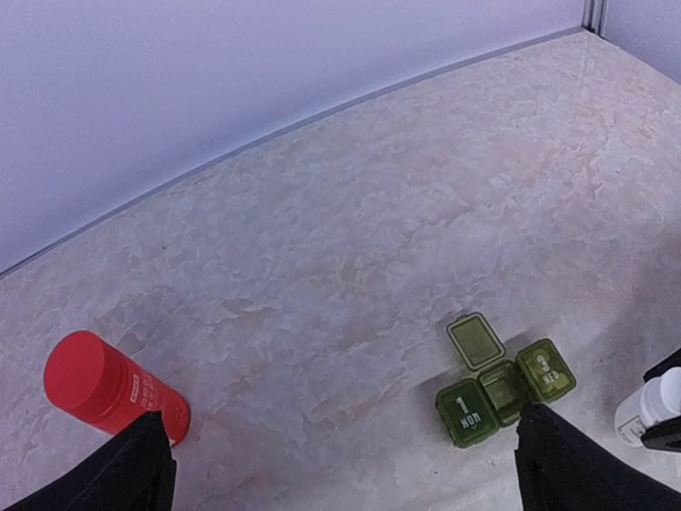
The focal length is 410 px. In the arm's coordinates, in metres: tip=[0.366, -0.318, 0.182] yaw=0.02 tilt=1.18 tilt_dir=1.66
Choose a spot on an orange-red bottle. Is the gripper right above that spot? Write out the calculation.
Orange-red bottle: pixel (95, 383)
Where the gripper would land: (388, 491)
Offset right in the picture ~ -0.148 m
Offset up in the picture ~ 0.040 m
Picture right, in the arm's axes = (cos(yaw), sin(yaw)) = (cos(0.02), sin(0.02)) = (1.000, 0.020)
Picture up, in the arm's axes = (-sin(yaw), cos(yaw)) = (-0.020, 1.000)
Move = offset right * picture right + offset up * picture up = -0.148 * (1.000, 0.020) + 0.040 * (-0.020, 1.000) = (-0.149, 0.037) m
Target = tip + move = (0.366, -0.318) + (-0.149, 0.037) = (0.217, -0.281) m
Distance to move = sqrt((-0.149)**2 + 0.037**2) = 0.154 m
Lined up (within 0.02 m)? 0.154 >= 0.02, so no
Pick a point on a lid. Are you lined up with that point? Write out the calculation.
Lid: pixel (475, 341)
Where the gripper would land: (388, 491)
Offset right in the picture ~ 0.067 m
Offset up in the picture ~ 0.093 m
Picture right, in the arm's axes = (cos(yaw), sin(yaw)) = (cos(0.02), sin(0.02)) = (1.000, 0.020)
Picture up, in the arm's axes = (-sin(yaw), cos(yaw)) = (-0.020, 1.000)
Move = offset right * picture right + offset up * picture up = 0.067 * (1.000, 0.020) + 0.093 * (-0.020, 1.000) = (0.065, 0.094) m
Target = tip + move = (0.366, -0.318) + (0.065, 0.094) = (0.431, -0.224) m
Distance to move = sqrt(0.065**2 + 0.094**2) = 0.114 m
Lined up (within 0.02 m)? 0.114 >= 0.02, so no
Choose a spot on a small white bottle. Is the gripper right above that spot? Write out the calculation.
Small white bottle: pixel (669, 394)
Where the gripper would land: (388, 491)
Offset right in the picture ~ 0.158 m
Offset up in the picture ~ 0.013 m
Picture right, in the arm's axes = (cos(yaw), sin(yaw)) = (cos(0.02), sin(0.02)) = (1.000, 0.020)
Picture up, in the arm's axes = (-sin(yaw), cos(yaw)) = (-0.020, 1.000)
Move = offset right * picture right + offset up * picture up = 0.158 * (1.000, 0.020) + 0.013 * (-0.020, 1.000) = (0.158, 0.016) m
Target = tip + move = (0.366, -0.318) + (0.158, 0.016) = (0.524, -0.302) m
Distance to move = sqrt(0.158**2 + 0.016**2) = 0.159 m
Lined up (within 0.02 m)? 0.159 >= 0.02, so no
